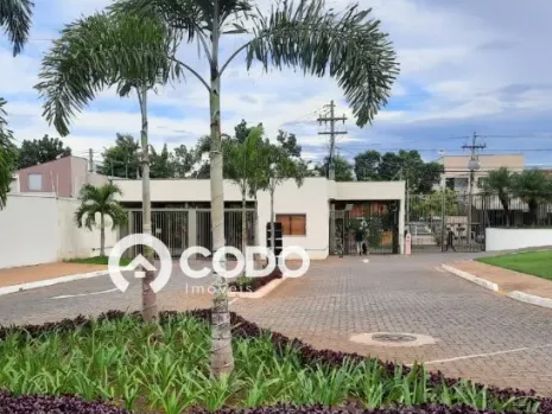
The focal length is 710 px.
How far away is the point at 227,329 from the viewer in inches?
230

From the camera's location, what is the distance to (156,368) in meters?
5.57

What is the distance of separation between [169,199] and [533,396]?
2611 cm

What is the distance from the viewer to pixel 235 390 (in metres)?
5.42

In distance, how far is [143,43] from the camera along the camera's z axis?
641cm

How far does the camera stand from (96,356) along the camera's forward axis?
241 inches

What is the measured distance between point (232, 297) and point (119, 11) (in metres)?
7.98

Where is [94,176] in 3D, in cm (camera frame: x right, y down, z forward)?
(-894, -152, 3442)

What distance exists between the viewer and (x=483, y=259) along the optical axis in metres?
26.2

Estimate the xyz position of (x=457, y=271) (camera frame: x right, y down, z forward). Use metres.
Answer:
(5.15, 1.86, 20.72)

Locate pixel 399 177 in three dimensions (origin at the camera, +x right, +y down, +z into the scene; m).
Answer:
(12.09, -2.83, 72.07)

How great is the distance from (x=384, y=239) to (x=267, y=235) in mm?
11332

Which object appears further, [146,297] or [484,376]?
[146,297]

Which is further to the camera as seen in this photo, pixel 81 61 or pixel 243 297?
pixel 243 297

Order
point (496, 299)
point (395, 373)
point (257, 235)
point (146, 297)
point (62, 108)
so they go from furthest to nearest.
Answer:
point (257, 235) → point (496, 299) → point (146, 297) → point (62, 108) → point (395, 373)

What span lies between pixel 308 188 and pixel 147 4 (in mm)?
24596

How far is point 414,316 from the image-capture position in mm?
11310

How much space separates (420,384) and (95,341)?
347 centimetres

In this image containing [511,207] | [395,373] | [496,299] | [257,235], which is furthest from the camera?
[511,207]

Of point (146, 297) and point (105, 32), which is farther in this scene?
point (146, 297)

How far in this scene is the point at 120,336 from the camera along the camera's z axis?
7.42 m

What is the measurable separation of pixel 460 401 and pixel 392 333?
182 inches

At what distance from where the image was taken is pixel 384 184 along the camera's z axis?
3305cm
